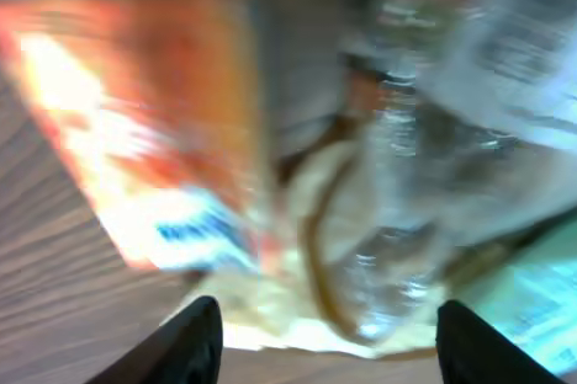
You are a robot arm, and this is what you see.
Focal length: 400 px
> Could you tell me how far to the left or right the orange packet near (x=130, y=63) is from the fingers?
Roughly 4.0 cm left.
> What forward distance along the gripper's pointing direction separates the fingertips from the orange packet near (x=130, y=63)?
About 0.8 cm along the axis.
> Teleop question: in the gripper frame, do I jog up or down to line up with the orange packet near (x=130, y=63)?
You'd move up.
